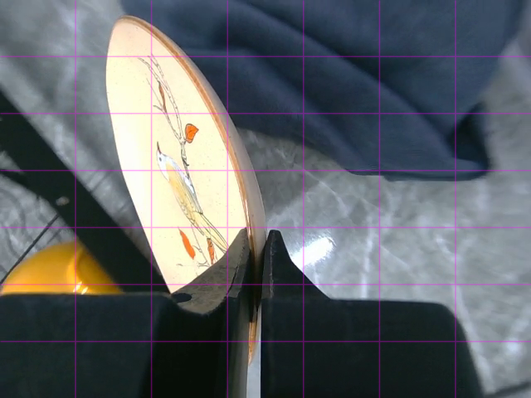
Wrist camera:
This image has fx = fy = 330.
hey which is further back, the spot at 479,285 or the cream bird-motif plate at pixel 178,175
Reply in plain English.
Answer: Between the cream bird-motif plate at pixel 178,175 and the spot at 479,285, the one that lies farther from the camera is the spot at 479,285.
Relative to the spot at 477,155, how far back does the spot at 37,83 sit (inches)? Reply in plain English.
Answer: The extra depth of the spot at 37,83 over the spot at 477,155 is 4.5 inches.
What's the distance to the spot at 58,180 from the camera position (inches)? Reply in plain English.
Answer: The distance between the camera and the spot at 58,180 comes out to 11.8 inches.
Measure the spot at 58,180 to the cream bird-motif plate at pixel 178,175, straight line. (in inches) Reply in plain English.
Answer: In the real scene, the spot at 58,180 and the cream bird-motif plate at pixel 178,175 are separated by 6.5 inches, point to point.
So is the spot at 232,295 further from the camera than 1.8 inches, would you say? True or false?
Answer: True
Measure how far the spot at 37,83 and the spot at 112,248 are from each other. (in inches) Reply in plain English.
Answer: The distance separating the spot at 37,83 and the spot at 112,248 is roughly 7.5 inches.
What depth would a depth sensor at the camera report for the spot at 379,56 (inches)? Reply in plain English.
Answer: The camera is separated from the spot at 379,56 by 8.9 inches.
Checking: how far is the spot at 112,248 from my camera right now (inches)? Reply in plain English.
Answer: The camera is separated from the spot at 112,248 by 11.9 inches.
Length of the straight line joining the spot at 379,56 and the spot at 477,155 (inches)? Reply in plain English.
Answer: The estimated distance from the spot at 477,155 to the spot at 379,56 is 3.7 inches.
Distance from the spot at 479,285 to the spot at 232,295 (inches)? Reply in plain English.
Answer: Measured in 3D, the distance from the spot at 232,295 to the spot at 479,285 is 10.9 inches.
